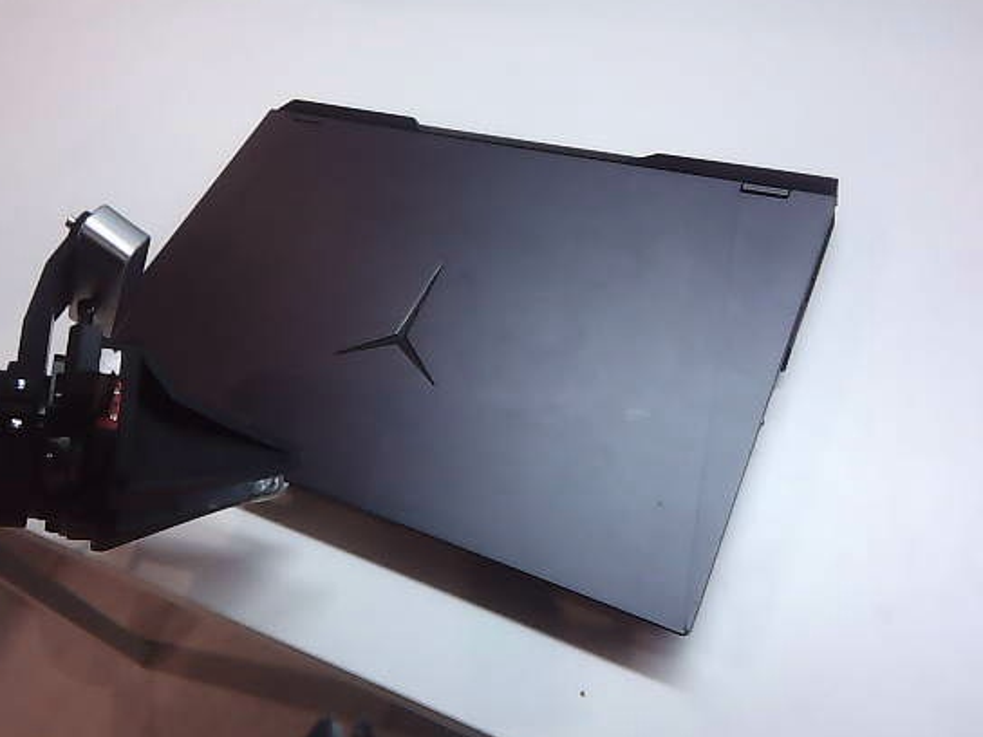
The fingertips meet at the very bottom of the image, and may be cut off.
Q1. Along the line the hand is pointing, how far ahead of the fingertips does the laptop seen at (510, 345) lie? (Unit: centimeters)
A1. 30.7

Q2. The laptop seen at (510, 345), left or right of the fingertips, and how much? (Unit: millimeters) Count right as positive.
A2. 51

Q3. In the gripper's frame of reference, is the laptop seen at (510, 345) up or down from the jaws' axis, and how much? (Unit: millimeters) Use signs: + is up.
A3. -109

